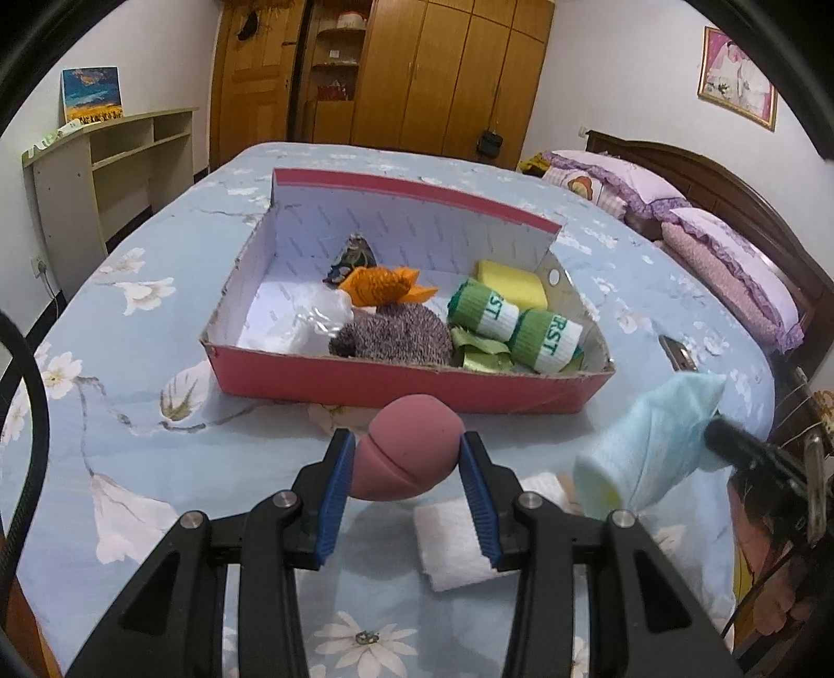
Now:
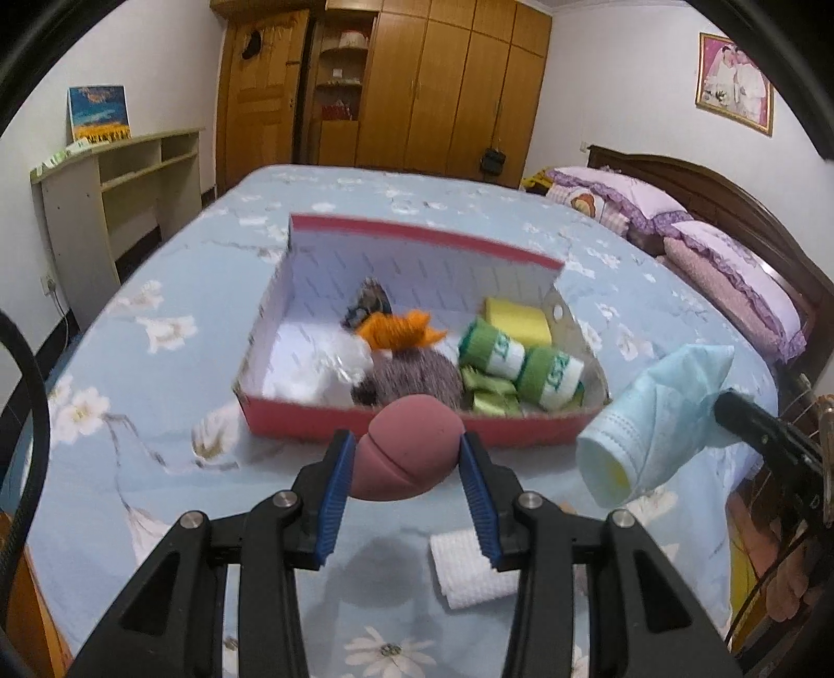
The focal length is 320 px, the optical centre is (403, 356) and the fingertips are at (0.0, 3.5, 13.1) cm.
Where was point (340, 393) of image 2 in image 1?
[316, 345]
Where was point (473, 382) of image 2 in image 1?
[463, 341]
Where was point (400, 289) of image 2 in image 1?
[387, 248]
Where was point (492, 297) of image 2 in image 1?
[485, 260]
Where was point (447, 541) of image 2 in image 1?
[432, 513]
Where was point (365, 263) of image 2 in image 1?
[351, 219]
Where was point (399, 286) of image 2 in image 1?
[386, 244]
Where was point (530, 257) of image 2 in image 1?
[525, 217]
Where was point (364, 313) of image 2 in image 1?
[347, 270]
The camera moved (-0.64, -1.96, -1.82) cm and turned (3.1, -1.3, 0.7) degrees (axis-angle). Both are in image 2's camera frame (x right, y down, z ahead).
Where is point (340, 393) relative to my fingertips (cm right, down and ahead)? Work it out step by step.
Match in image 1: (316, 345)
Lens distortion: small
With the camera's turn undone = (316, 345) rotated by (-3.1, 1.3, -0.7) degrees = (324, 363)
Disparity in y = 363 - 393 = -30 px
Pixels from centre = 363 - 356 = 7 px
Depth = (focal length × move down - pixels from centre × move ahead) / disparity = (320 × (-1.96) - 7 × (-1.82)) / (-30) = (-627.2 - (-12.74)) / (-30) = -614.46 / (-30) = 20.5 cm
Right of the camera = (x - centre x) × depth / focal length = (340 - 403) × 20.5 / 320 = -4.0 cm
Down from the camera = (y - centre y) × depth / focal length = (393 - 356) × 20.5 / 320 = 2.4 cm
Offset = (right, down, depth) - fingertips = (-4.0, 2.4, 20.5) - (0.0, 3.5, 13.1) = (-4.0, -1.1, 7.4) cm
If I closed now, would that point be between the fingertips? no
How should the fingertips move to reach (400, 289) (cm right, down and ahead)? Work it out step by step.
Match in image 1: (387, 248)
Lens distortion: too large to triangulate
Depth ≈ 32.1 cm
Right of the camera = (x - centre x) × depth / focal length = (400 - 403) × 32.1 / 320 = -0.3 cm
Down from the camera = (y - centre y) × depth / focal length = (289 - 356) × 32.1 / 320 = -6.7 cm
Offset = (right, down, depth) - fingertips = (-0.3, -6.7, 32.1) - (0.0, 3.5, 13.1) = (-0.3, -10.2, 19.0) cm
If I closed now, would that point be between the fingertips? no
